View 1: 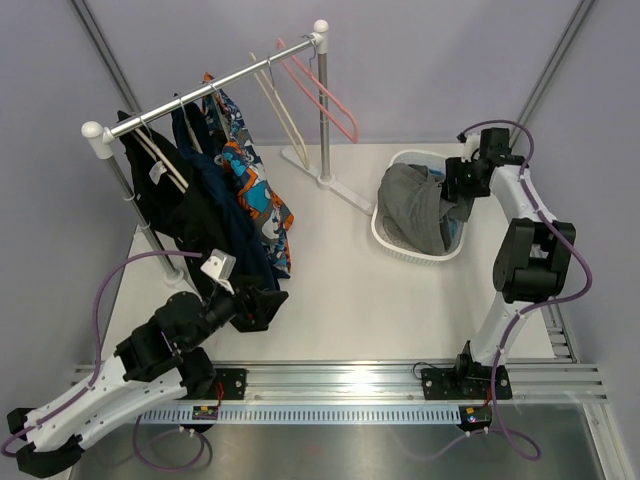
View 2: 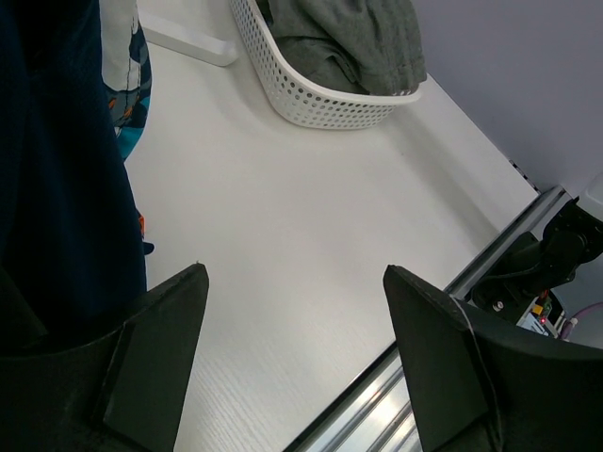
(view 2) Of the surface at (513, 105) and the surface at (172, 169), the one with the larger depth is the surface at (513, 105).
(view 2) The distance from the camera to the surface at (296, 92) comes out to 435 mm.
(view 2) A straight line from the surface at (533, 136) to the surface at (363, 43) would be 470 mm long.
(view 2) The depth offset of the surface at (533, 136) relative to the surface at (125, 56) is 552 mm.
